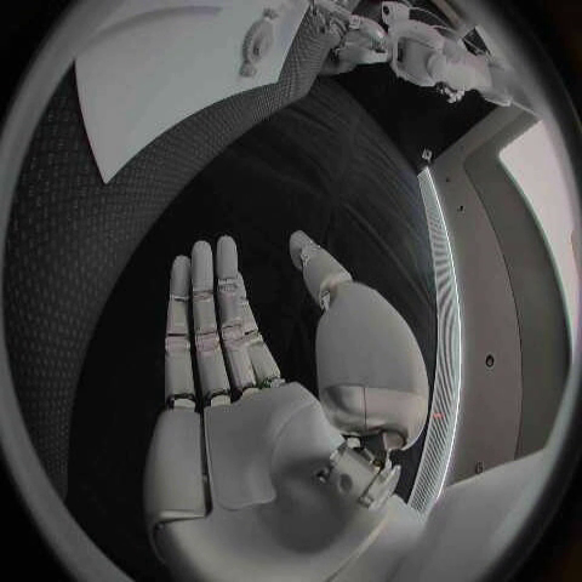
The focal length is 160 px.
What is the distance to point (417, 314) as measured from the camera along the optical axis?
3.574 feet

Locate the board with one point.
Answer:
(158,74)

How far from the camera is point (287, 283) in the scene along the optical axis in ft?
2.206

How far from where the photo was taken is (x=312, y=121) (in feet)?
3.251

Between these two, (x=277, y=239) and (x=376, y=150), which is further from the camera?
(x=376, y=150)

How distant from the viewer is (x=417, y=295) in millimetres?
1136

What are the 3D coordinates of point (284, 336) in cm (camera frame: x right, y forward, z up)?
(-0.7, 62.3, -14.5)

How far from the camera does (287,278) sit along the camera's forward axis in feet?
2.221

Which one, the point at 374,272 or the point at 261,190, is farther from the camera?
the point at 374,272

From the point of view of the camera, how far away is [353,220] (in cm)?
93.3

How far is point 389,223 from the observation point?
1.127 metres

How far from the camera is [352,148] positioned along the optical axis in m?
1.136

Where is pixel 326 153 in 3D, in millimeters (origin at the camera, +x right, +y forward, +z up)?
(280, 967, 753)

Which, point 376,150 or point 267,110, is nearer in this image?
point 267,110

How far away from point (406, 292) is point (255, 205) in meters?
1.166

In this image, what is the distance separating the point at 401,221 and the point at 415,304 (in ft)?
2.047

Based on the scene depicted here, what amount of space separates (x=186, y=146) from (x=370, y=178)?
140.5 cm

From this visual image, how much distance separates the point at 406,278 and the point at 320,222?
848 millimetres
